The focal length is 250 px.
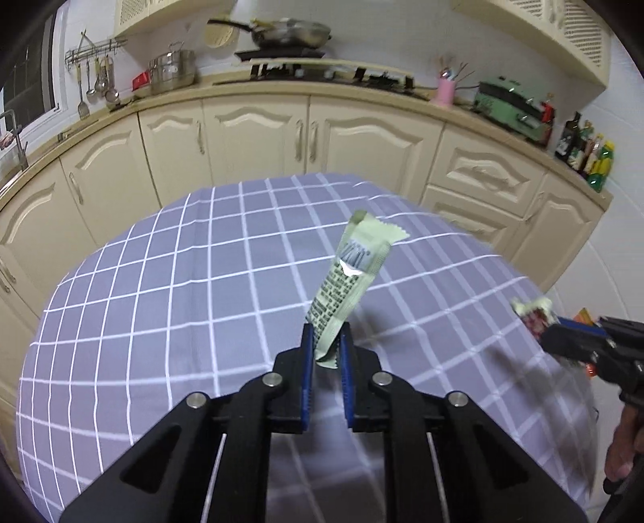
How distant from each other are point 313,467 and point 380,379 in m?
0.072

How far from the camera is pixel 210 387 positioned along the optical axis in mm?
122

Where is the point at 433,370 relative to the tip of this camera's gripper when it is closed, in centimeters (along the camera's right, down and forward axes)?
(7.0, 3.0, 0.8)

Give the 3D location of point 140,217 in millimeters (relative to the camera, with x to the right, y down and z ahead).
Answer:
(-893, -249, 947)

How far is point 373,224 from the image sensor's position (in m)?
0.106

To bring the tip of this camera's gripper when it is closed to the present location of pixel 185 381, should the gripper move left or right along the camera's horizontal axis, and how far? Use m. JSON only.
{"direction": "left", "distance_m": 0.083}

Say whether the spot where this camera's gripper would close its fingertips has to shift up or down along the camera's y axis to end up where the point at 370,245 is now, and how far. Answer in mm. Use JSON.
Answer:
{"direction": "up", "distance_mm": 45}

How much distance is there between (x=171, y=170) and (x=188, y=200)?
2.933 ft

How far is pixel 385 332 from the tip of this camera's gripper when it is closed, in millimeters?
49

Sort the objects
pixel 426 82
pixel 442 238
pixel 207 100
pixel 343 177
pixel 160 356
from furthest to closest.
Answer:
1. pixel 426 82
2. pixel 207 100
3. pixel 343 177
4. pixel 442 238
5. pixel 160 356

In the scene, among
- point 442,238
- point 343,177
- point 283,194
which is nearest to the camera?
point 442,238

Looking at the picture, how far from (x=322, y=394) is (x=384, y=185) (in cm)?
74.8

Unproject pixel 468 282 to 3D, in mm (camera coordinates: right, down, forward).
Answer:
(127, 12, 192)

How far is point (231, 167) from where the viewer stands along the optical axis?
32.76 inches

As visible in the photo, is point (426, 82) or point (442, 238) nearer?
point (442, 238)

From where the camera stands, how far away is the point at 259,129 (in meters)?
0.709

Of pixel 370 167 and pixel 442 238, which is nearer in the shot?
pixel 442 238

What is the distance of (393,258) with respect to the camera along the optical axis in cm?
20.5

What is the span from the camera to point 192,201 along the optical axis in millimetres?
245

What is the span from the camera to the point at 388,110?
0.583m

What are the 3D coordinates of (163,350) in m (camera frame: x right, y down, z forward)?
(-0.106, 0.054, 0.132)

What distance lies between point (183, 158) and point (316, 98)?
0.610 metres

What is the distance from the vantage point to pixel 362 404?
0.069 metres

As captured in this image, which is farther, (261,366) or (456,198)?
(456,198)

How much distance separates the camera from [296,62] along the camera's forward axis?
0.615 m

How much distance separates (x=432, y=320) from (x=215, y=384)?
0.494 ft

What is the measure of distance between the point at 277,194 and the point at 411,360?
211 millimetres
